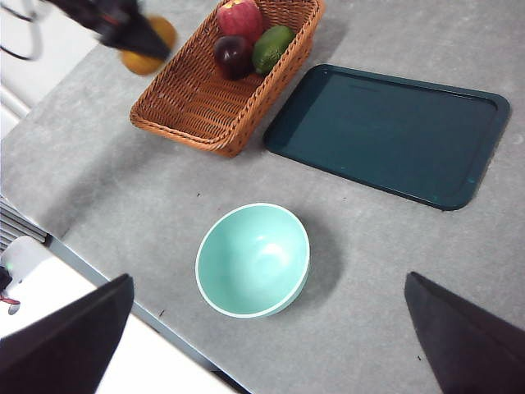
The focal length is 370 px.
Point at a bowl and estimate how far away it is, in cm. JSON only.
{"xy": [253, 259], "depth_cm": 42.0}
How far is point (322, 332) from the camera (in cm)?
36.3
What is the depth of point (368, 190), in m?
0.426
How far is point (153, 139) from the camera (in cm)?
58.7
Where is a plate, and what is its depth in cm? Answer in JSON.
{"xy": [385, 135], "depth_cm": 45.1}
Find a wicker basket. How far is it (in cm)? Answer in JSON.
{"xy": [206, 107], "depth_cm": 57.4}
